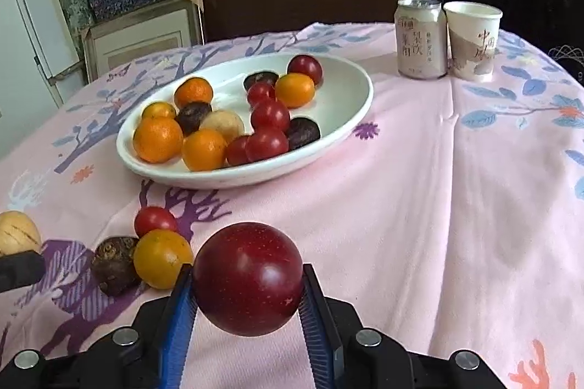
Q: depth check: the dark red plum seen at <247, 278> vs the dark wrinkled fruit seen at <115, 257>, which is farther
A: the dark wrinkled fruit
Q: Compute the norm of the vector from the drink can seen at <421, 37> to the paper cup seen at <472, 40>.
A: 6.0 cm
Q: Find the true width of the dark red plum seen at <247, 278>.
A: 3.4 cm
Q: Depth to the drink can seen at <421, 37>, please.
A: 31.3 cm
